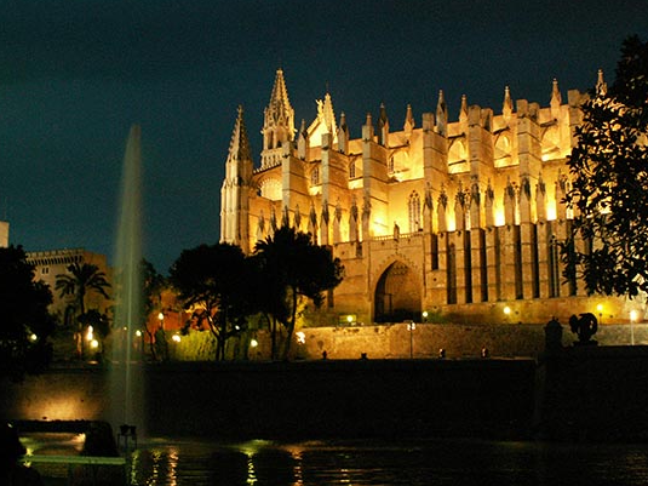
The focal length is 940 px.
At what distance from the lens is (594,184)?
705 inches

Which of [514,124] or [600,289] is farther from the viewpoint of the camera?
[514,124]

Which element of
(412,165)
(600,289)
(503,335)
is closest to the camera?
(600,289)

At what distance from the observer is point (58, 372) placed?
4188cm

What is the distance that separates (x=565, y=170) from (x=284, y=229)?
1856 centimetres

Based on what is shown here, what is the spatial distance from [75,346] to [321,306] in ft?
52.5

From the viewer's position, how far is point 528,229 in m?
55.3

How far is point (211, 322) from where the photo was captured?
177ft

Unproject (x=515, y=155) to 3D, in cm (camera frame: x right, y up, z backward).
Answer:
(1287, 586, -6334)

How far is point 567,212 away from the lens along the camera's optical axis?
179 feet

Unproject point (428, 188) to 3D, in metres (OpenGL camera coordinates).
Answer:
(6.82, 3.57, -61.74)

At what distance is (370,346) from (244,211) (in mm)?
20986

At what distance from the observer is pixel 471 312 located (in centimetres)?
5638

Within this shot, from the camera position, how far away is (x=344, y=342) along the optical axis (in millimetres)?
52471

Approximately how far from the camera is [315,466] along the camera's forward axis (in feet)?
73.2

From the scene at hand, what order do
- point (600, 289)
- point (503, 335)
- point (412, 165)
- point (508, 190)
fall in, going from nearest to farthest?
point (600, 289) < point (503, 335) < point (508, 190) < point (412, 165)

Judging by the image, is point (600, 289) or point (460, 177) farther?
point (460, 177)

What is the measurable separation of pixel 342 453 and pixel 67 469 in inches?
671

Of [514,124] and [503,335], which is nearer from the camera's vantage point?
[503,335]

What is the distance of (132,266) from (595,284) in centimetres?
1961

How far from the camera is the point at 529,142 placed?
5899cm

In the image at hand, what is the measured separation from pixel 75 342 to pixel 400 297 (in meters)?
21.2

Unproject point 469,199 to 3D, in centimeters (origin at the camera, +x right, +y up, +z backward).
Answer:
(925, 277, -5998)
